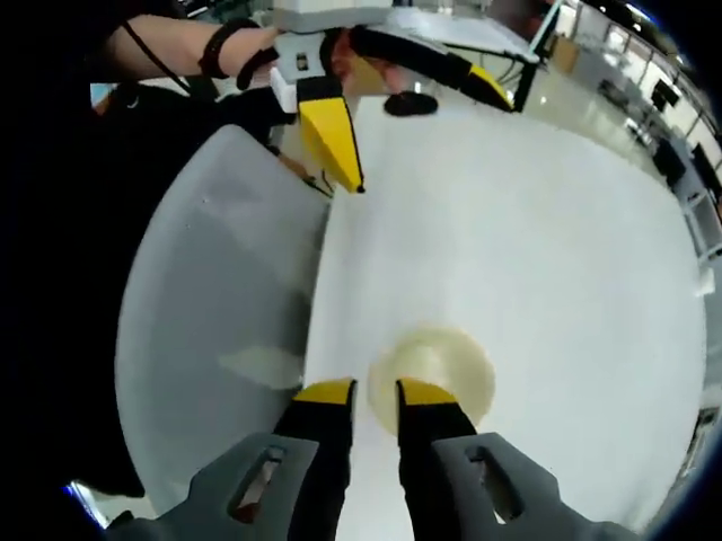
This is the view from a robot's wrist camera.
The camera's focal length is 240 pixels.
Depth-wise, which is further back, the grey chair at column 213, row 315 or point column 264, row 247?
point column 264, row 247
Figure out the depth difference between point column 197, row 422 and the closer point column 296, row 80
5.1 centimetres
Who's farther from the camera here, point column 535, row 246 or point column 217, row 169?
point column 535, row 246
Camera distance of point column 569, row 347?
20.9 centimetres
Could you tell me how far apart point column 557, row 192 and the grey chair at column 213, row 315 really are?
47.8 centimetres
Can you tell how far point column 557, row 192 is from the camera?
28.2 centimetres
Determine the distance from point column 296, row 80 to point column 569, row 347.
36.0 centimetres
